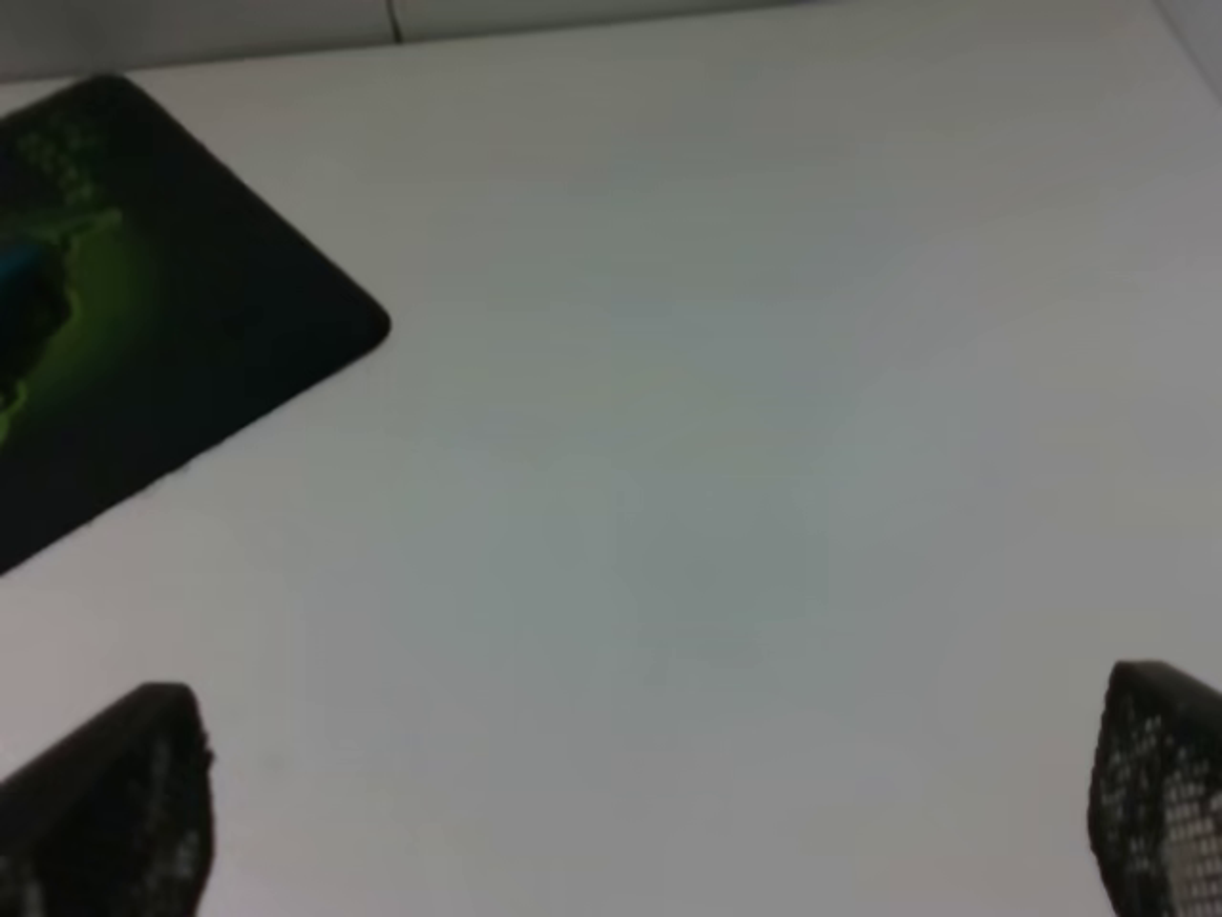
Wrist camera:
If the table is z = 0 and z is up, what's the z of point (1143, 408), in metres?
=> Its height is 0.000 m.
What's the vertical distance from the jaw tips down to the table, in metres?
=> The drop is 0.251 m.
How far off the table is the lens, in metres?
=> It's 0.364 m up.
